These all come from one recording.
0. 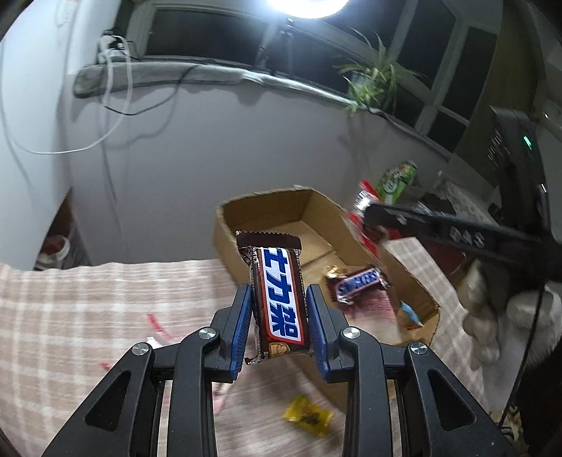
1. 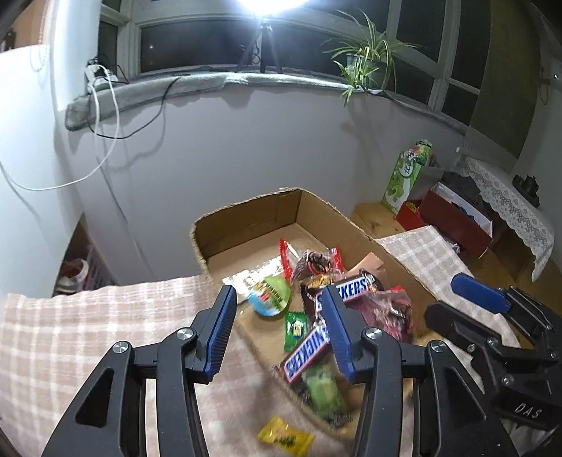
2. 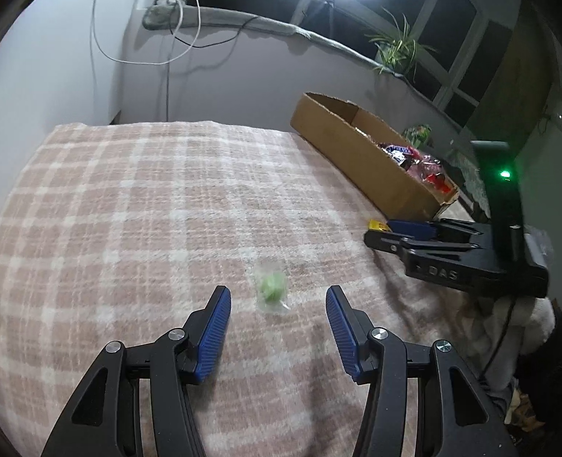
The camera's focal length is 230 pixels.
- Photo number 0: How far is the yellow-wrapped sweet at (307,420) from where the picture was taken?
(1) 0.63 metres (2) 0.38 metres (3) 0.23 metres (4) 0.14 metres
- (4)
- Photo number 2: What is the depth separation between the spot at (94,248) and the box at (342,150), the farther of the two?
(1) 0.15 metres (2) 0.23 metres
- (1)
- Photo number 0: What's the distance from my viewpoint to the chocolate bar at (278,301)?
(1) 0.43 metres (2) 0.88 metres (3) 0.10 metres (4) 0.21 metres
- (3)
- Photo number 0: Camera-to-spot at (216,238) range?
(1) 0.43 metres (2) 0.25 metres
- (2)
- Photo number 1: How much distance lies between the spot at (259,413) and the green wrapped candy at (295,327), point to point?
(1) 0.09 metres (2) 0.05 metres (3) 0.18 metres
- (1)
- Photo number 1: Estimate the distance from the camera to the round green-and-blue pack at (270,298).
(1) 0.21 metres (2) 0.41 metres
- (1)
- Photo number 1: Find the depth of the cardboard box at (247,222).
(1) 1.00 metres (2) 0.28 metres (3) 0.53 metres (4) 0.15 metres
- (2)
